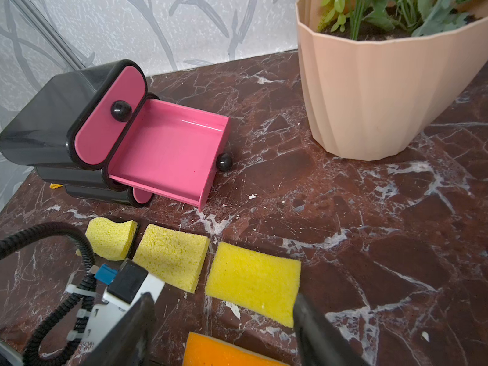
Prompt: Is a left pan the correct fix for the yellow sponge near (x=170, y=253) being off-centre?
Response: Yes

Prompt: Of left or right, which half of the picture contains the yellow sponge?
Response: Left

